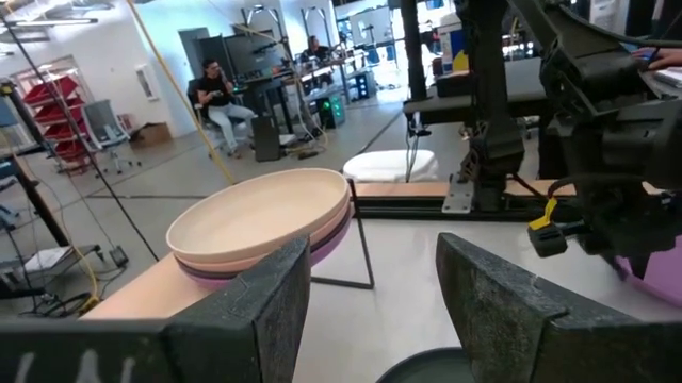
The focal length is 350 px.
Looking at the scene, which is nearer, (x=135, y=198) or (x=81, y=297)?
(x=81, y=297)

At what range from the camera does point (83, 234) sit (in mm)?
3034

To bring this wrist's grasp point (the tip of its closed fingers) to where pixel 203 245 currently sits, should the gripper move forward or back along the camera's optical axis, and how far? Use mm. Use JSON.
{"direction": "forward", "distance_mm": 257}

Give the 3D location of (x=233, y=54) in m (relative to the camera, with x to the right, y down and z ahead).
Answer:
(-1.205, -1.537, 3.764)

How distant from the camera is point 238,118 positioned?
4.145 meters

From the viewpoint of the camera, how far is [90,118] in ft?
14.499

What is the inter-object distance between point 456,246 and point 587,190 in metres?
0.355

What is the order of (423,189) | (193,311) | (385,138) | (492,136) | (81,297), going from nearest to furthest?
1. (193,311)
2. (492,136)
3. (423,189)
4. (81,297)
5. (385,138)

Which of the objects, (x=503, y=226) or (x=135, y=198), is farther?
(x=135, y=198)

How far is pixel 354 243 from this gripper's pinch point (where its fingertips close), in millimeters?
531

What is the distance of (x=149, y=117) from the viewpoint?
5418 millimetres

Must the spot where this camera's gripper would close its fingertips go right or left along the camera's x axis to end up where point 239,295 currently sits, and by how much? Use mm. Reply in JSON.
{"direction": "left", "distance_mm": 31}

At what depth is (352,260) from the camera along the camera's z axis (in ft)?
1.931

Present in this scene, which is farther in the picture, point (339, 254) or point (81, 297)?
point (81, 297)

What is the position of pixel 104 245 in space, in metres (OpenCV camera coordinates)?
(-1.933, 0.409, 2.767)

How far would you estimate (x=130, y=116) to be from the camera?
5340 millimetres

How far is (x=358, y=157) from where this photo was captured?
1.683 m

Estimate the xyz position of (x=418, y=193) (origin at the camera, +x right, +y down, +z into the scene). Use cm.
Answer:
(15.9, -0.4, 73.9)

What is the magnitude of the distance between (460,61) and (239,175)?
3.048m

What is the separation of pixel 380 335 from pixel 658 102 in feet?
1.192

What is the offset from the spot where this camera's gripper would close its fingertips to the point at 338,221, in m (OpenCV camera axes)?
(-0.015, 0.006, 0.216)

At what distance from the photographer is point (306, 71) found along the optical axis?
14.676 ft

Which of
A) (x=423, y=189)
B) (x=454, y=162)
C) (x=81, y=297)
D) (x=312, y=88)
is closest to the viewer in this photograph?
(x=423, y=189)

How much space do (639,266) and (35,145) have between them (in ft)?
10.242

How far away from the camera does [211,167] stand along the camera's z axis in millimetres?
4153

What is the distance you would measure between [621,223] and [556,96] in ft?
0.468

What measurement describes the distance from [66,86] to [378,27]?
14.312 ft
